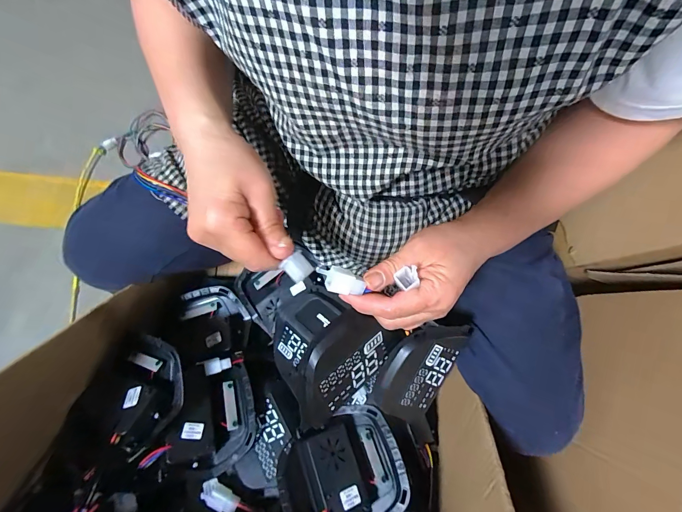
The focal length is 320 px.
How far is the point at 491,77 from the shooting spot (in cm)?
18.2

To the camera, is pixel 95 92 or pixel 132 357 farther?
pixel 95 92

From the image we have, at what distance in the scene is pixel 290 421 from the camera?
0.39 m

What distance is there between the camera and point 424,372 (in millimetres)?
338

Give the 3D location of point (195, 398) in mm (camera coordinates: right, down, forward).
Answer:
(-172, 169, 383)

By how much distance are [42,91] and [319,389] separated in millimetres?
1576

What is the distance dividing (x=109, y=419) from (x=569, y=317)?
0.55 metres

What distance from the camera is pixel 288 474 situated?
1.151 feet

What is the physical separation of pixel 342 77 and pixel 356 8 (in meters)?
0.04

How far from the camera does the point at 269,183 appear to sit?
24.1cm

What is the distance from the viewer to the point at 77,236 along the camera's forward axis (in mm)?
373

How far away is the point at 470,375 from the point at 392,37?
35.2cm

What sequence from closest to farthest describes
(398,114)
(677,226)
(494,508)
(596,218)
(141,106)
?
1. (398,114)
2. (494,508)
3. (677,226)
4. (596,218)
5. (141,106)

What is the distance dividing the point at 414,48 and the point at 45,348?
39.3 cm

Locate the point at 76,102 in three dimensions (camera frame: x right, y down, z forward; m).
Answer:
(-1.103, -0.639, 1.348)

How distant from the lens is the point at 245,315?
1.533 ft

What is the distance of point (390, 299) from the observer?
0.26 metres

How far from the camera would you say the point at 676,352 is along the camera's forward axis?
319mm

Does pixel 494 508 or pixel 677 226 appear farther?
pixel 677 226

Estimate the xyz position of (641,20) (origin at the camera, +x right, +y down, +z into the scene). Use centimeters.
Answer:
(14.4, -11.3, 15.5)

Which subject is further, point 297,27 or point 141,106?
point 141,106

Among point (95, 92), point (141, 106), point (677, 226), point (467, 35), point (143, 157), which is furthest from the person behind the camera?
point (141, 106)

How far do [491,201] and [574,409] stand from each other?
25.5 cm
